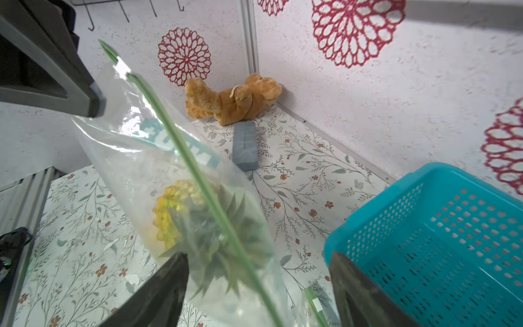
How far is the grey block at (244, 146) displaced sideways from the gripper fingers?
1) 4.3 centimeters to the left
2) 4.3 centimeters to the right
1

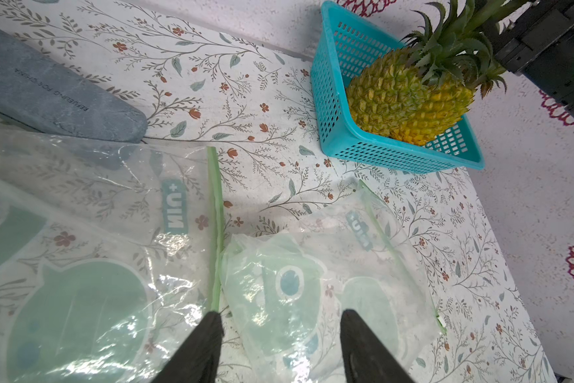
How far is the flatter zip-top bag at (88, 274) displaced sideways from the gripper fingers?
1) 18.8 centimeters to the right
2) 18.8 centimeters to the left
2

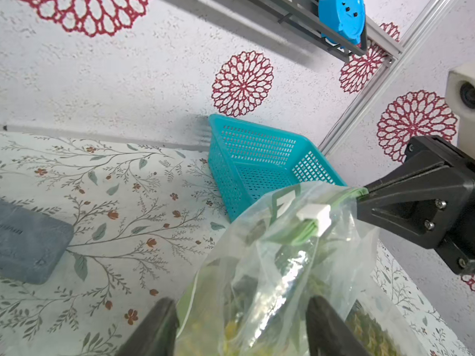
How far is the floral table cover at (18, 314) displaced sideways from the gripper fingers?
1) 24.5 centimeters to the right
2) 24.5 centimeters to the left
2

